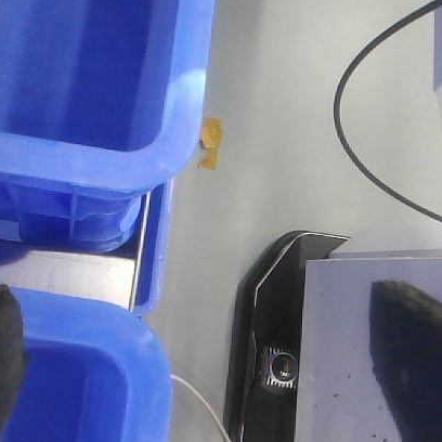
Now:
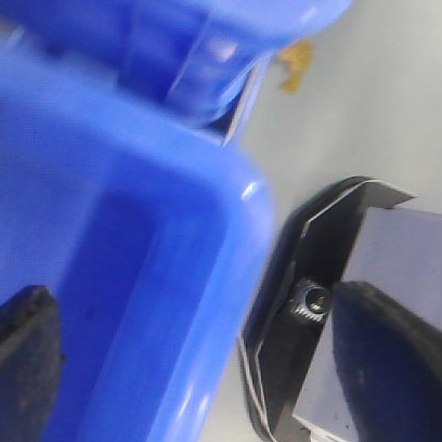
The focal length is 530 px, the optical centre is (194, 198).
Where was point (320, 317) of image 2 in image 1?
[291, 384]
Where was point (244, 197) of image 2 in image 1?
[136, 353]
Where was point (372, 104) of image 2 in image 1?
[286, 162]
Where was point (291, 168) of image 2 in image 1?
[228, 239]
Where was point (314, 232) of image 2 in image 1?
[265, 297]
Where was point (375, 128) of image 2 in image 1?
[295, 183]
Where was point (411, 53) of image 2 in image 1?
[307, 109]
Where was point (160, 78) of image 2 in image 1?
[58, 224]
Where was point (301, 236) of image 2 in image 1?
[254, 305]
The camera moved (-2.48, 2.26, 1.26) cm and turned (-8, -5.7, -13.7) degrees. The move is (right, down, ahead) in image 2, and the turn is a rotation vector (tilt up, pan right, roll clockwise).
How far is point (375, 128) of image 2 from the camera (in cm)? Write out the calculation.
Same point in image 1: (295, 183)
Lens distortion: small
Without the rotation = (295, 183) rotated by (8, 5.7, 13.7) degrees = (362, 139)
Shift in x = 362 − 375 = -13 px
Pixels from centre = 362 − 194 = 168 px
Depth = (focal length × move right − pixels from centre × move ahead) ÷ shift = (530 × (-2.48) − 168 × 1.26) ÷ (-13) = (-1314.4 − 211.68) ÷ (-13) = -1526.08 ÷ (-13) = 117.4 cm
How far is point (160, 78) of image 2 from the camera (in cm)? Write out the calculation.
Same point in image 1: (58, 224)
Lens distortion: small
Without the rotation = (58, 224) rotated by (8, 5.7, 13.7) degrees = (118, 124)
Shift in y = 124 − 78 = 46 px
Pixels from centre = 124 − 198 = -74 px
Depth = (focal length × move down − pixels from centre × move ahead) ÷ shift = (530 × 2.26 − (-74) × 1.26) ÷ 46 = (1197.8 − (-93.24)) ÷ 46 = 1291.04 ÷ 46 = 28.1 cm
